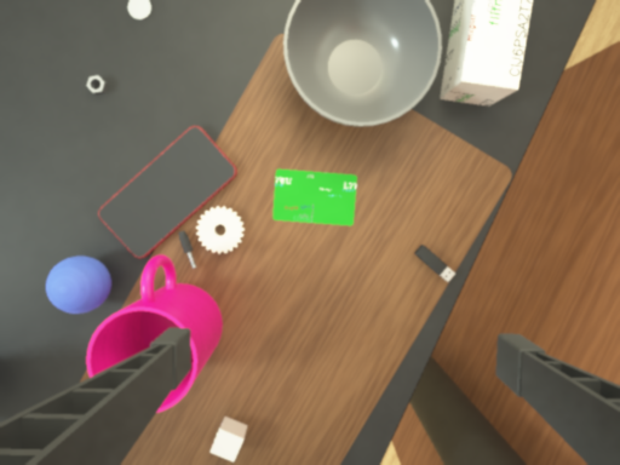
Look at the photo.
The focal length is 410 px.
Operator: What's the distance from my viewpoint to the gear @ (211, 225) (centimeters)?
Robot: about 43.1cm
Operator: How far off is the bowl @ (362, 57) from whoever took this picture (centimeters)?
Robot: about 42.7cm
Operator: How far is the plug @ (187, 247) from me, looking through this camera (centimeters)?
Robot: about 43.0cm
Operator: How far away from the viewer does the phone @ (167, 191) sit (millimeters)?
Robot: about 427mm
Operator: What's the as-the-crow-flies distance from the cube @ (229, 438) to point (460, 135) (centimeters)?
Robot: about 39.8cm
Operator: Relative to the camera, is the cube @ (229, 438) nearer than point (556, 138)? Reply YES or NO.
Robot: YES
